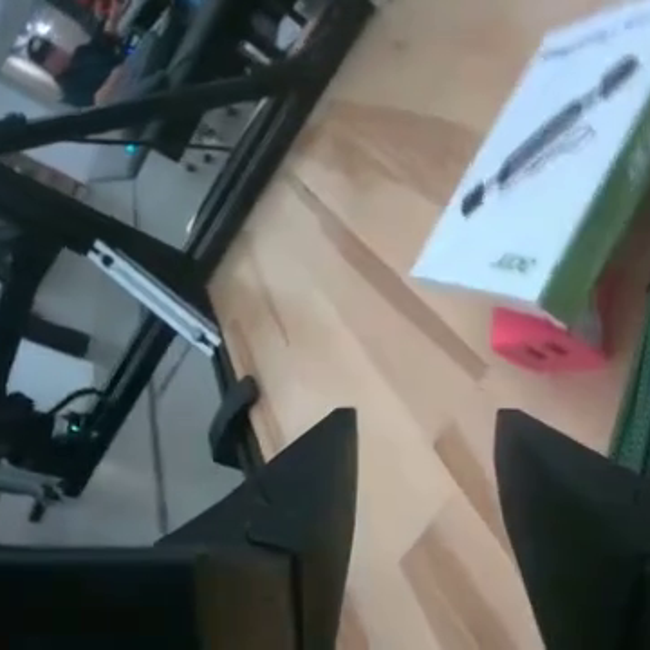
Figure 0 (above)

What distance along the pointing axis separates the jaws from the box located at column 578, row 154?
9.8 centimeters.
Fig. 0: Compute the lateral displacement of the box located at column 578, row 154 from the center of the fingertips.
Right 5.5 centimeters.
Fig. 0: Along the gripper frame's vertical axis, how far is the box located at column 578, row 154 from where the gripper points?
Up 4.3 centimeters.
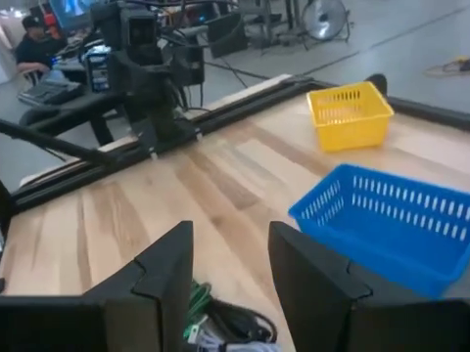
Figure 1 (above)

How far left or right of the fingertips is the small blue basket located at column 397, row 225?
Right 21.2 centimeters.
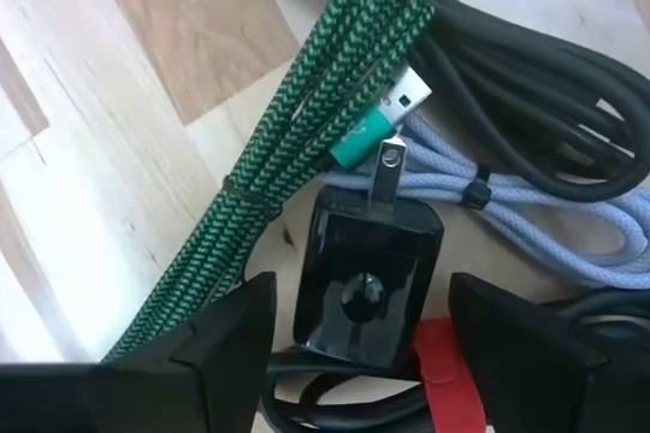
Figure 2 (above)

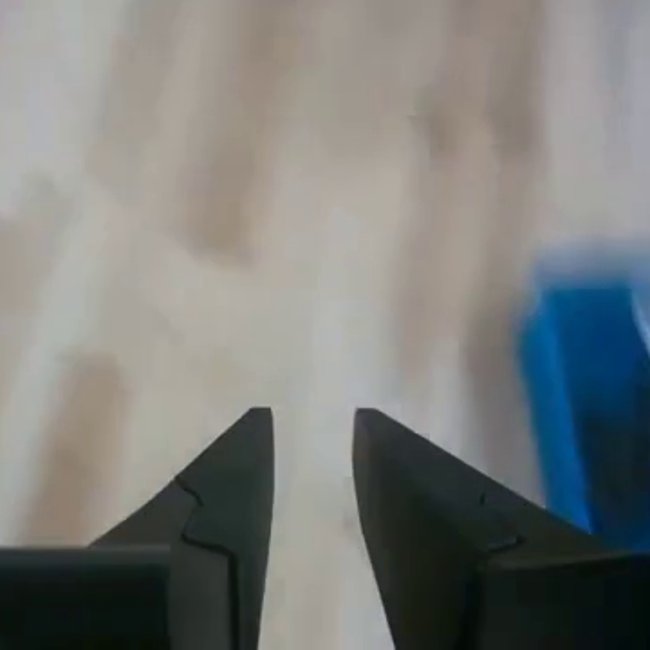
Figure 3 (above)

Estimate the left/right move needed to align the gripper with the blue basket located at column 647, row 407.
Right 19.1 centimeters.
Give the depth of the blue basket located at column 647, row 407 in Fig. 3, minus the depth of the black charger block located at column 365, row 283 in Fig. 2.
20.7 centimeters.
